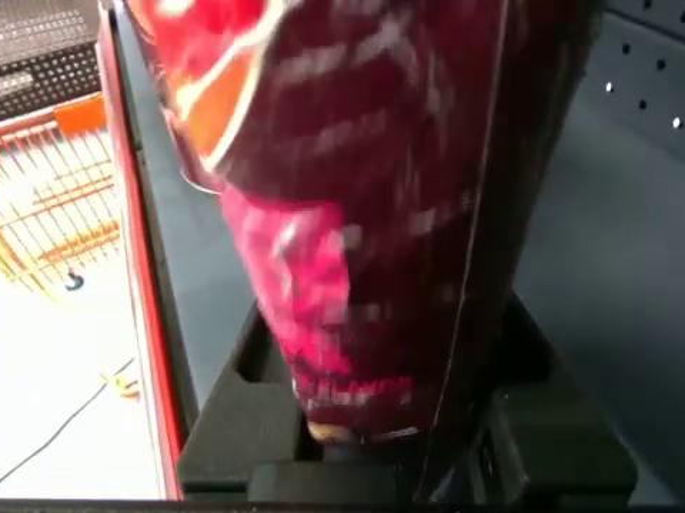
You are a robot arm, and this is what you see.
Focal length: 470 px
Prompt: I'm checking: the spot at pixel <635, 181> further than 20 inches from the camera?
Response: No

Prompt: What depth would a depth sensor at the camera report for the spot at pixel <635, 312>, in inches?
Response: 8 inches

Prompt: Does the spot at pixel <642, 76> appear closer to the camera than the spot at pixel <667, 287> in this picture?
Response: No

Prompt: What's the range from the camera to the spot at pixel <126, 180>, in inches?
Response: 12 inches

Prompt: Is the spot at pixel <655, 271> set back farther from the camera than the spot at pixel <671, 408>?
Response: Yes

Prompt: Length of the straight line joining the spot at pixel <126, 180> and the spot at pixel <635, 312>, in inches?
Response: 12 inches

